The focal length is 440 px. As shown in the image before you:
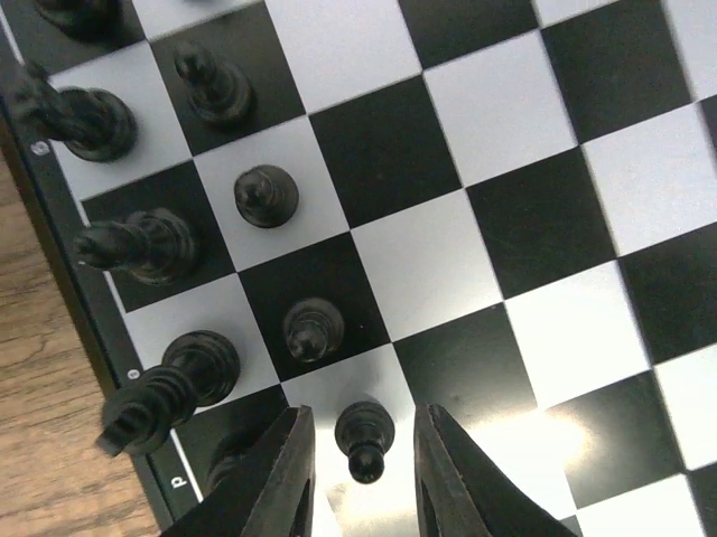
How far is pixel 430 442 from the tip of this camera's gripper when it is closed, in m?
0.019

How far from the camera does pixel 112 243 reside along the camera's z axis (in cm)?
8.4

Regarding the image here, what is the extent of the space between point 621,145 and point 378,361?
8.5cm

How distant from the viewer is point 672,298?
117 mm

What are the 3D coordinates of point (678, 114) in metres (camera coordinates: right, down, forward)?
(0.082, -0.041, 0.113)

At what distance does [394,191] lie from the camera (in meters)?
0.114

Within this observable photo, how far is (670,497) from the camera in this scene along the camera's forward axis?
12.0 cm

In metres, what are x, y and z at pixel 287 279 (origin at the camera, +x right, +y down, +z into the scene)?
(-0.020, 0.002, 0.115)

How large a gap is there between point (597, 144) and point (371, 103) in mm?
60

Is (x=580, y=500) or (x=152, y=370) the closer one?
(x=152, y=370)

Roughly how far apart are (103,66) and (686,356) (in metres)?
0.172

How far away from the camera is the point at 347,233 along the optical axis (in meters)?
0.114

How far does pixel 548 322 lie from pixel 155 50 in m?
0.124

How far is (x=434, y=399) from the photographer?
0.386ft

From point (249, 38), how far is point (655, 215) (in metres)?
0.116

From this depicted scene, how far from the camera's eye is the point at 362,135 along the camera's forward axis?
0.113m

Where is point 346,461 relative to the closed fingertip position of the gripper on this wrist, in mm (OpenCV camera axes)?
(-5, 17, 23)

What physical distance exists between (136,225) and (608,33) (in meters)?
0.125

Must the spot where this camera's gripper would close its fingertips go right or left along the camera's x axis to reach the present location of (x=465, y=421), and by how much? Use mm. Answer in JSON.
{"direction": "right", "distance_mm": 27}

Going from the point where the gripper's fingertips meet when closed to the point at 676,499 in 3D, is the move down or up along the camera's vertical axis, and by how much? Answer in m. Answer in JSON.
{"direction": "down", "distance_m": 0.028}

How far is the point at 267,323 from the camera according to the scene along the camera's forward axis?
11.6 centimetres

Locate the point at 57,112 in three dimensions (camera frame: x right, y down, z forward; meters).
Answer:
(-0.062, -0.032, 0.088)

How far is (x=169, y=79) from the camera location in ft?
0.366

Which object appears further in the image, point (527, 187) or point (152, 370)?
point (527, 187)
